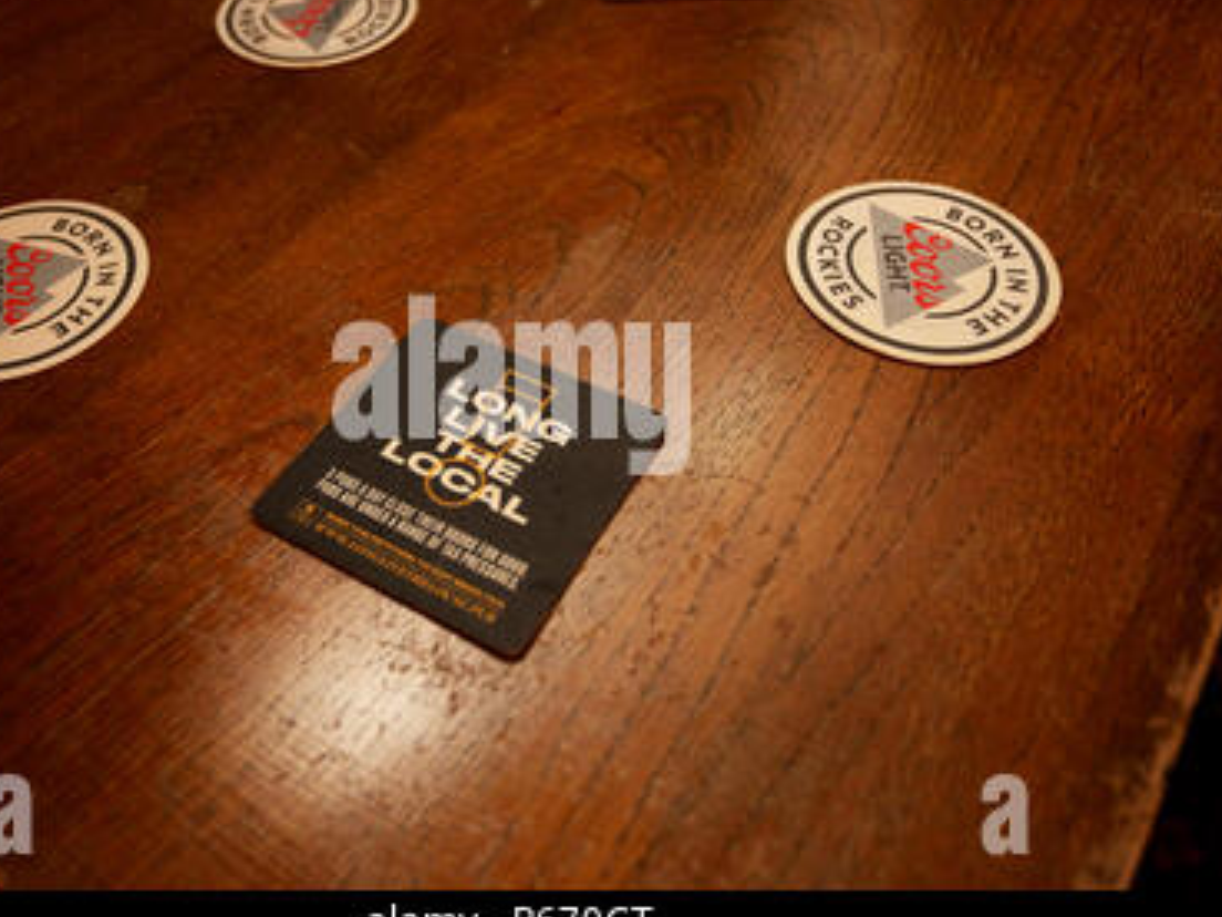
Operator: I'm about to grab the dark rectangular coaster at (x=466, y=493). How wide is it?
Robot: Approx. 10.8 centimetres.
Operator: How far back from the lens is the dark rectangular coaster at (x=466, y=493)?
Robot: Approx. 36.7 centimetres.
